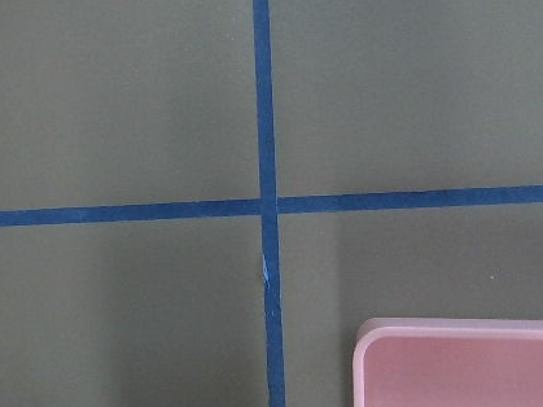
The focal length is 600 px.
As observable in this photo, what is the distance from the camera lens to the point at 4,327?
14.84 inches

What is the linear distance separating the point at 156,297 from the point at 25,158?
12.5 centimetres

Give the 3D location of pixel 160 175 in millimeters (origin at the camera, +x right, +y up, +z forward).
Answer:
(-71, 18, 375)

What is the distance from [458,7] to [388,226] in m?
0.141

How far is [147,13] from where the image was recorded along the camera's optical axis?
0.380m

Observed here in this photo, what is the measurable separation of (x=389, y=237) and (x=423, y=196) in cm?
3.2

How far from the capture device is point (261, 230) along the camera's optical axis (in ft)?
1.213

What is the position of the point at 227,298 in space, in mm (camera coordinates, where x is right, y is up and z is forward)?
(-27, -58, 369)

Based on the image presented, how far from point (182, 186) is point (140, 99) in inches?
2.47

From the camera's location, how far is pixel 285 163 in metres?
0.371

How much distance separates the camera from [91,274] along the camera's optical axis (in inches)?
14.76

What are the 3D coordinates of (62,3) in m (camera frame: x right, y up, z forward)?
(-0.138, 0.133, 0.384)

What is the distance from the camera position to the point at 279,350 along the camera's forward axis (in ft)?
1.200

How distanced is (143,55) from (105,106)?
0.136ft

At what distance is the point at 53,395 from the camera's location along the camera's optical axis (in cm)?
37.3

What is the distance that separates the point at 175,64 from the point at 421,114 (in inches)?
6.17

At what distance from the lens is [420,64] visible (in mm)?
368

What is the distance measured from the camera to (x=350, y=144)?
1.210 feet
